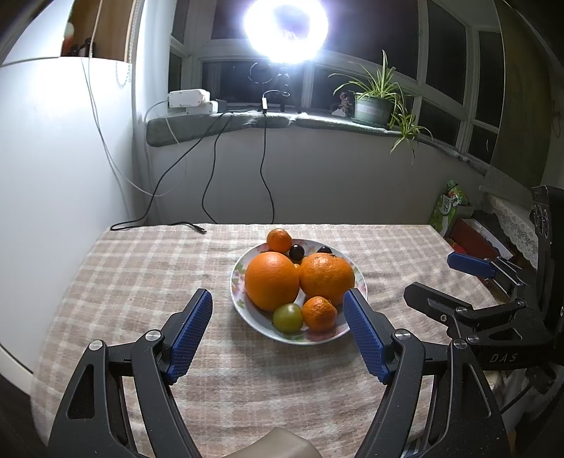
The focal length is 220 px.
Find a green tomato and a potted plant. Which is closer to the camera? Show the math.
Green tomato: at (288, 317), depth ≈ 21.4 cm
Potted plant: at (373, 105), depth ≈ 58.8 cm
Comparison: 21.4 < 58.8
Closer: green tomato
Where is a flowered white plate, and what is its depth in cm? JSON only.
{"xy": [243, 310], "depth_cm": 23.1}
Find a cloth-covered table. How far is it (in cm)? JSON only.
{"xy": [141, 268], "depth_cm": 29.9}
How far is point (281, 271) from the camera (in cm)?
23.8
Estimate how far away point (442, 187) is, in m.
0.75
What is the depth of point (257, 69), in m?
1.04
